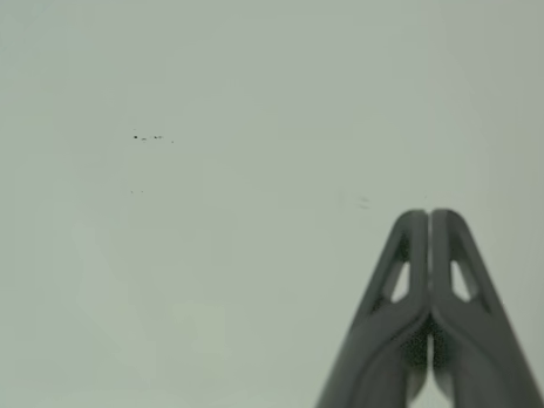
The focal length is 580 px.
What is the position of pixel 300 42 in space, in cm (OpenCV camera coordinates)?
(3.0, -17.0, 61.4)

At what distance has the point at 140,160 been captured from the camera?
759 millimetres

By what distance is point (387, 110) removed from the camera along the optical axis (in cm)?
63.2

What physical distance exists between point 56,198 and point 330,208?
0.331 metres

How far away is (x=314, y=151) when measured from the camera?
2.266 ft

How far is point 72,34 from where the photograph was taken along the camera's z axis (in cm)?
68.0

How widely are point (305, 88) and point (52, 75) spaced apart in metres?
0.283

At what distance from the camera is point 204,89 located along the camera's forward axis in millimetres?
679

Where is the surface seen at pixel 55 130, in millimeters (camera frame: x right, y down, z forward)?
(-245, -87, 756)

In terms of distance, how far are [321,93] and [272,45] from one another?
72 mm

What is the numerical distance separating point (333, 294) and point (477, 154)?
30.3 centimetres

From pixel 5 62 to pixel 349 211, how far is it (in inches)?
16.30

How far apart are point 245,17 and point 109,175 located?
0.277 meters

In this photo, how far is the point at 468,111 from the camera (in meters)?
0.606

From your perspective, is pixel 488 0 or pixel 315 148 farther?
pixel 315 148

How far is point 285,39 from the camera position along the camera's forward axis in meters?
0.617

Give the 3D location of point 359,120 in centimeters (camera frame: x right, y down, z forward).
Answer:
(9.8, -9.6, 64.9)

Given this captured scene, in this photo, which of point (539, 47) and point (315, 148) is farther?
point (315, 148)

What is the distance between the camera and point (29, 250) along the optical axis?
83.7cm

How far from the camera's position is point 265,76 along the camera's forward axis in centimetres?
64.9
